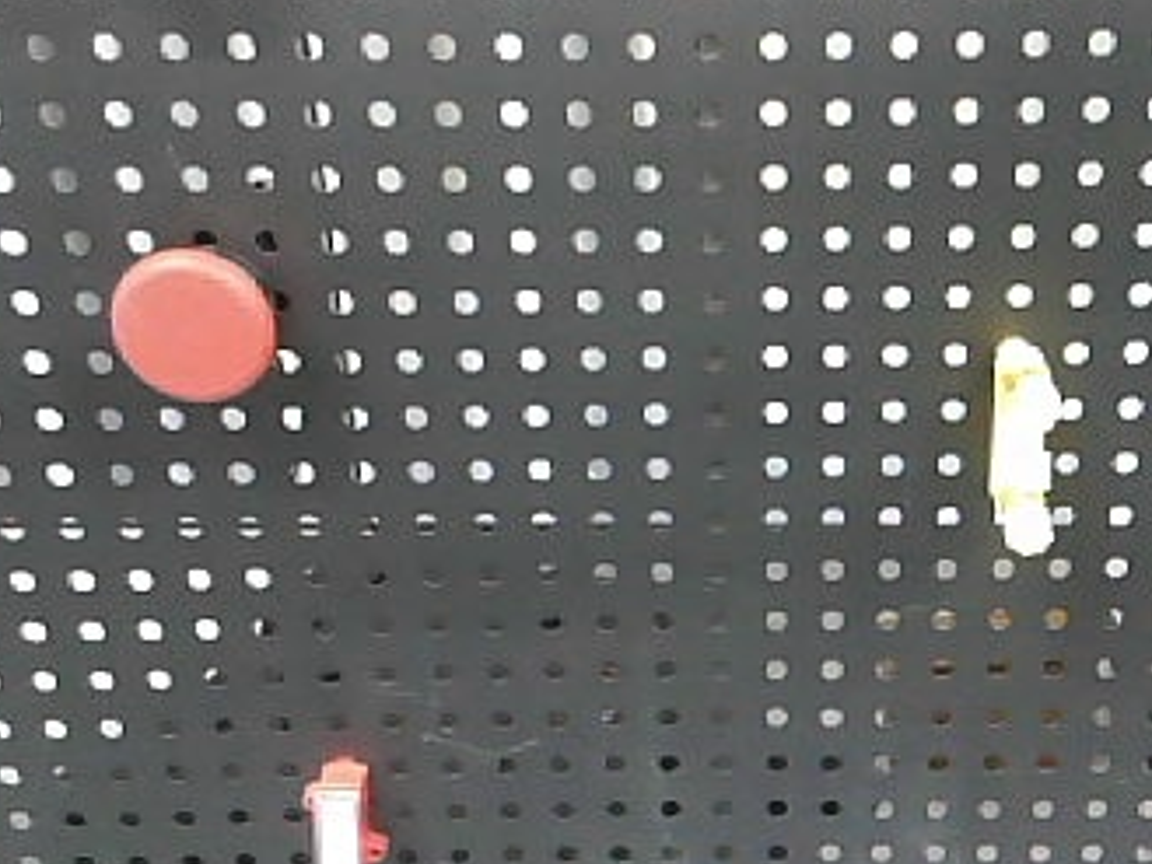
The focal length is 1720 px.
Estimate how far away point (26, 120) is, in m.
0.421
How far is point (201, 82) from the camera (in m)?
0.417
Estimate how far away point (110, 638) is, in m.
0.483
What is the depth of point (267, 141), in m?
0.423
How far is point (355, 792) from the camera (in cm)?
49.5
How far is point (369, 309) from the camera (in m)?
0.439
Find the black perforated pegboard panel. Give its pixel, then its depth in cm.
(467, 498), 46.4 cm
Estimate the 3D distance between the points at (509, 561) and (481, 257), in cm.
8.6
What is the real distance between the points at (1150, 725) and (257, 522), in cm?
25.7
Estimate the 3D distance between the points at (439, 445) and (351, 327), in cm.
3.8
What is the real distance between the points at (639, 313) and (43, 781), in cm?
22.8
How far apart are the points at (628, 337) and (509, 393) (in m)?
0.035
